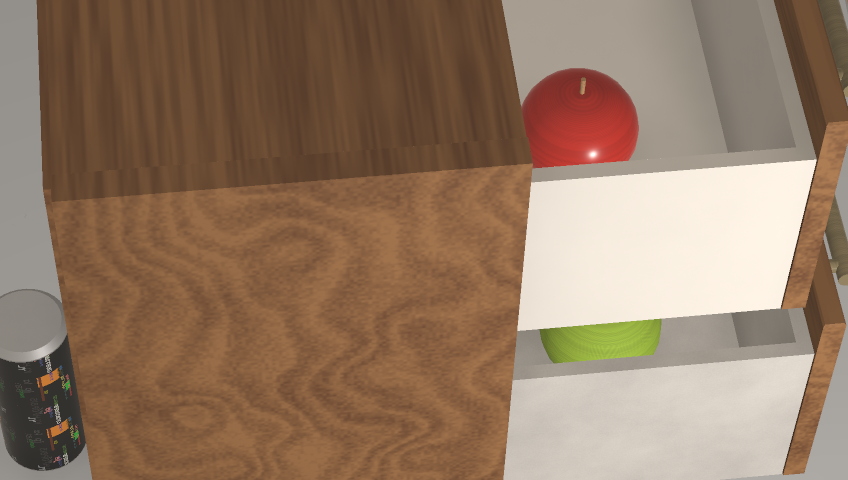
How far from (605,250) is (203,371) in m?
0.20

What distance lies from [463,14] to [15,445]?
0.55 meters

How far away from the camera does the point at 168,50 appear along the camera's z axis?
3.596ft

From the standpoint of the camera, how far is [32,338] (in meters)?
1.45

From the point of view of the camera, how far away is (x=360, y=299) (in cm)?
113.0

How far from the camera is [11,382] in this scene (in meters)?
1.47

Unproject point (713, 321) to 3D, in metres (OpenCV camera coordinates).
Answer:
(0.168, 0.047, 1.413)

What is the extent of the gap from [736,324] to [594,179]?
31.5 cm

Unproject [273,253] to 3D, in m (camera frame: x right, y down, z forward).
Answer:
(-0.067, 0.006, 1.093)

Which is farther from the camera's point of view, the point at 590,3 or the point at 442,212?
the point at 590,3

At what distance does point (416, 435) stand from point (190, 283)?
0.18 m

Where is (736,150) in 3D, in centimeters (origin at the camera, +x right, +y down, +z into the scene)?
(16.1, -4.6, 125.5)

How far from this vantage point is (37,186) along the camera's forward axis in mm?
1690

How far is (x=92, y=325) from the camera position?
1121 mm

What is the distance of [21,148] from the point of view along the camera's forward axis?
1710 millimetres

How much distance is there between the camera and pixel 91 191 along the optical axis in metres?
1.05

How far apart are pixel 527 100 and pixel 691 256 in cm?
12.6

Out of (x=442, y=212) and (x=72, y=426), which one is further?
(x=72, y=426)

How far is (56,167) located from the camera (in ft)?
3.46

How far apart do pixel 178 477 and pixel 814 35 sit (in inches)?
15.28

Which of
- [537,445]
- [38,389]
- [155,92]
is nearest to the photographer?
[155,92]

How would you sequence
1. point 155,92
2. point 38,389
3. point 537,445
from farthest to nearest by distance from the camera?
point 38,389
point 537,445
point 155,92

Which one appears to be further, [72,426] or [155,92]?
[72,426]
